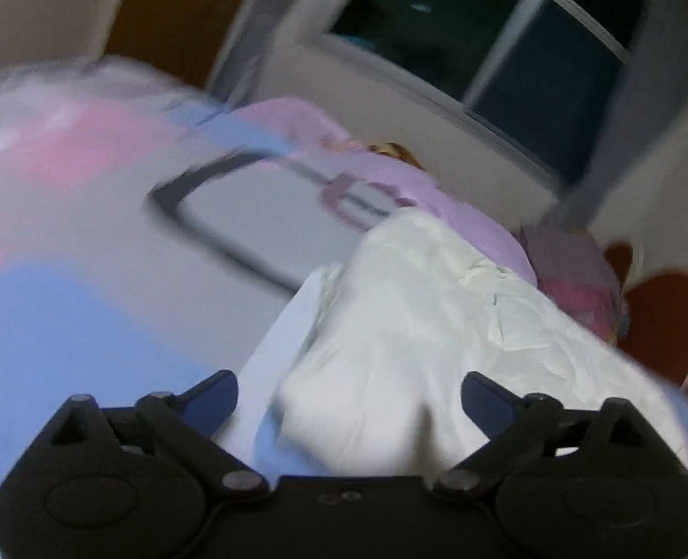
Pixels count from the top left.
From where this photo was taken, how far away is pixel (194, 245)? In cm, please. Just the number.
27.1
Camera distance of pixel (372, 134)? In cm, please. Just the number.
177.7
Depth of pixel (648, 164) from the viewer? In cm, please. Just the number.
149.9
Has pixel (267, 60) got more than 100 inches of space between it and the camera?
no
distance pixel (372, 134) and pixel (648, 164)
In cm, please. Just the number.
160.5
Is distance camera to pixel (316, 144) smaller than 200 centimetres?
yes
